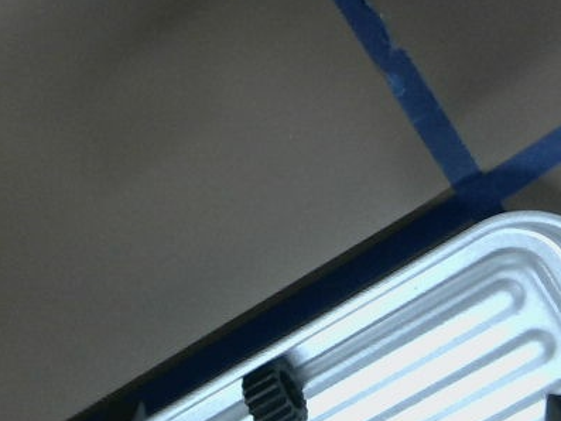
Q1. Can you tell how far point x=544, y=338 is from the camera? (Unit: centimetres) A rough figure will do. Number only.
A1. 21

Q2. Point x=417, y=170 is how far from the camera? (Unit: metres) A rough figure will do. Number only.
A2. 0.20

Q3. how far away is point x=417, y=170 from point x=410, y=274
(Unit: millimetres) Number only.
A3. 32

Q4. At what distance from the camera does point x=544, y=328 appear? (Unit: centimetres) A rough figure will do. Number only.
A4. 21

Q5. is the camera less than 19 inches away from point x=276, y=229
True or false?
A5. true

